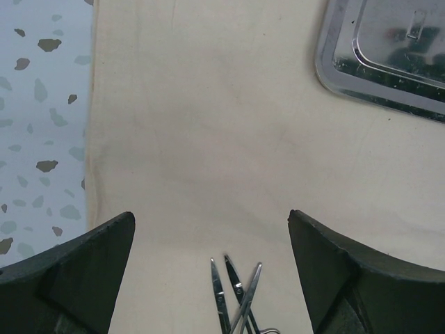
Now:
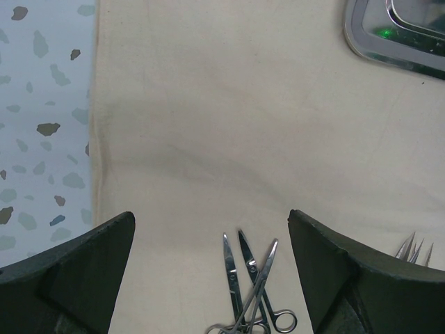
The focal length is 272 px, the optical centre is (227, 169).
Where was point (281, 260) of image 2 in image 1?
[265, 282]
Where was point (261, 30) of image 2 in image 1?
[241, 75]
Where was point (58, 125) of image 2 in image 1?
[56, 162]
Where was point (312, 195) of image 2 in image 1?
hidden
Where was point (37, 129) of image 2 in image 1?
[37, 166]
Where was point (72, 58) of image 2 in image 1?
[69, 102]
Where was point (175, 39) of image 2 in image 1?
[163, 84]
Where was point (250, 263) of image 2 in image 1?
[237, 285]
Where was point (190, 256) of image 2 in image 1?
[180, 280]
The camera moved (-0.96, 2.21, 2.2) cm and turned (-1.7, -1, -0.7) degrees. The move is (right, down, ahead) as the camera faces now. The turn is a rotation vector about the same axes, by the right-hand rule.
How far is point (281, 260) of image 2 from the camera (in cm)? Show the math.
In image 1: (265, 282)
Lens distortion: small
Without the rotation = (265, 282) rotated by (1.7, 1, 0.7) degrees = (268, 273)
Disparity in x = 268 - 281 = -13 px
Pixels from centre = 268 - 227 = 41 px
Depth = (focal length * move right - pixels from centre * move ahead) / disparity = (272 * (-0.96) - 41 * 2.2) / (-13) = (-261.12 - 90.2) / (-13) = -351.32 / (-13) = 27.0 cm
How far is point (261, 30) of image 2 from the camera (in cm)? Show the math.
In image 1: (241, 75)
Lens distortion: small
Without the rotation = (241, 75) rotated by (1.7, 1, 0.7) degrees = (247, 66)
Disparity in y = 66 - 30 = 36 px
Pixels from centre = 66 - 169 = -103 px
Depth = (focal length * move down - pixels from centre * move ahead) / disparity = (272 * 2.21 - (-103) * 2.2) / 36 = (601.12 - (-226.6)) / 36 = 827.72 / 36 = 23.0 cm
